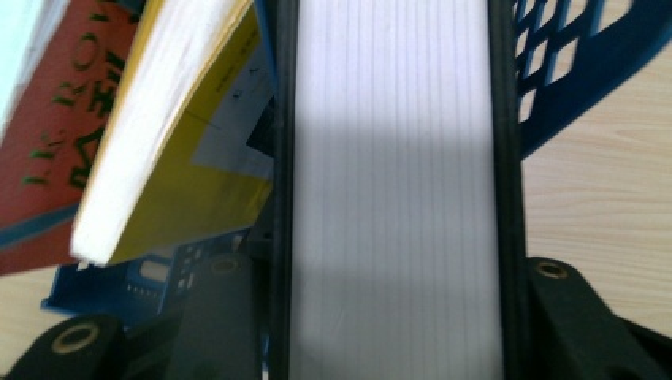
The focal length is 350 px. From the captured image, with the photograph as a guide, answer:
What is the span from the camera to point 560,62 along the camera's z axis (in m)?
0.33

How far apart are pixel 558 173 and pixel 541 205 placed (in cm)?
3.4

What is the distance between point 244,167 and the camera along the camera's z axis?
0.621 ft

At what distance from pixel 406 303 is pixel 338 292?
0.01 m

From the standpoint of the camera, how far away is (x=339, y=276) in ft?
0.20

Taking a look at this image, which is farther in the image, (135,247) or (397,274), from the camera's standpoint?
(135,247)

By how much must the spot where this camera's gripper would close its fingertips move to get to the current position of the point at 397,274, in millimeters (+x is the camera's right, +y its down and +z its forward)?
(2, 9, -51)

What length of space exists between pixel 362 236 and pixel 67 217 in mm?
119

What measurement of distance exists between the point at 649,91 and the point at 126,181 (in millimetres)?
431

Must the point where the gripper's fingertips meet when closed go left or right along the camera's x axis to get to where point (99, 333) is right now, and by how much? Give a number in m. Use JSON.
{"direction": "left", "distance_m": 0.051}

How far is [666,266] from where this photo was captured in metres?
0.32

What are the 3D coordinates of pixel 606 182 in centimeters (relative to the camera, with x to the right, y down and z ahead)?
(25.5, -0.6, 32.2)

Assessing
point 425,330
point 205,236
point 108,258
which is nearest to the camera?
point 425,330

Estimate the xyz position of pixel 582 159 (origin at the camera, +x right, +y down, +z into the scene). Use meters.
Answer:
(0.234, -0.029, 0.324)

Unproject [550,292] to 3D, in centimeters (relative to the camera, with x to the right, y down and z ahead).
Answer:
(4.3, 2.0, 6.8)

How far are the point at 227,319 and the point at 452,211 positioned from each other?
4.5 cm

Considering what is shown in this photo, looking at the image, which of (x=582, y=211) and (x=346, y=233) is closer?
(x=346, y=233)

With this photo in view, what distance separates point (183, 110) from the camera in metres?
0.11

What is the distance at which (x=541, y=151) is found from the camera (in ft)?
1.07

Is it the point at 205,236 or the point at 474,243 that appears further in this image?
the point at 205,236

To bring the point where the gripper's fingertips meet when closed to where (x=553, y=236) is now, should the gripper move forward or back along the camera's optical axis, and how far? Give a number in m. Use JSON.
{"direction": "forward", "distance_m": 0.210}

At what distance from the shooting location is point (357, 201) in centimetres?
6.3

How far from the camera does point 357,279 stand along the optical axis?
0.06 metres

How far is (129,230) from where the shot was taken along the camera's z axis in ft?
0.38

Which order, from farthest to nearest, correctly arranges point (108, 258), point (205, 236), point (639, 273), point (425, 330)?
point (639, 273) > point (205, 236) > point (108, 258) > point (425, 330)

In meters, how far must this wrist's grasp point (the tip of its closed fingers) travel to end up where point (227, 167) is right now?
0.09
